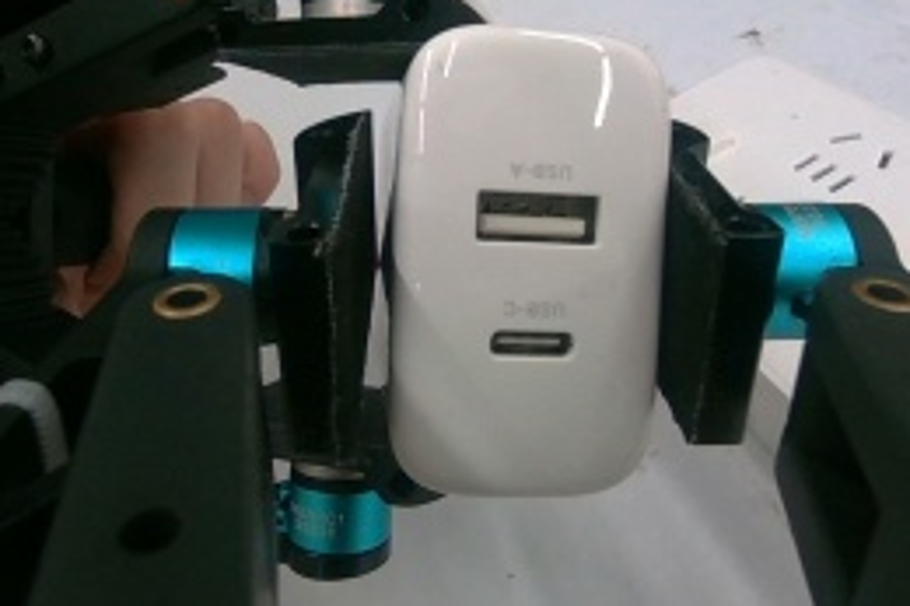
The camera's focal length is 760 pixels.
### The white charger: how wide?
34 mm.

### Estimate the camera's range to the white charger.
95 mm.

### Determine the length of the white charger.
59 mm.

